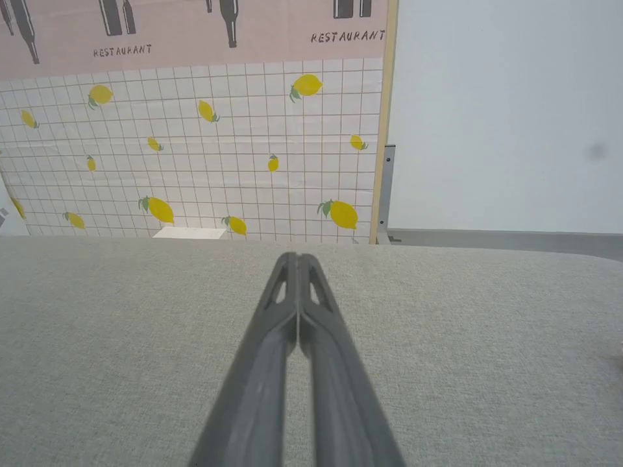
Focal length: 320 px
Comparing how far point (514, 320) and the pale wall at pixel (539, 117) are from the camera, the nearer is point (514, 320).
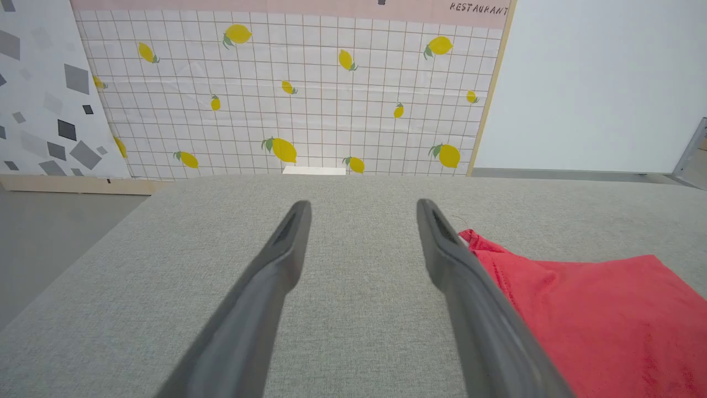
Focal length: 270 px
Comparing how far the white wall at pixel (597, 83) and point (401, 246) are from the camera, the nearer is point (401, 246).
